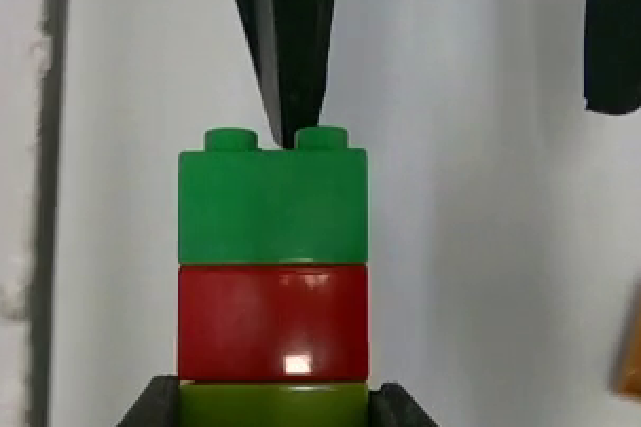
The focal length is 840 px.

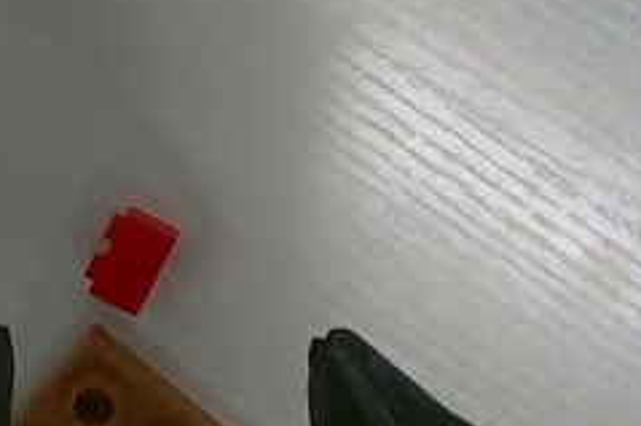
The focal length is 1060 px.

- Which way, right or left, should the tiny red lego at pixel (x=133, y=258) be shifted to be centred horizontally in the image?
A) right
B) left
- A
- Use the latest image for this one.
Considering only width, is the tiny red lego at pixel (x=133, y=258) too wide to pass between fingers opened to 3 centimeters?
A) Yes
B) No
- B
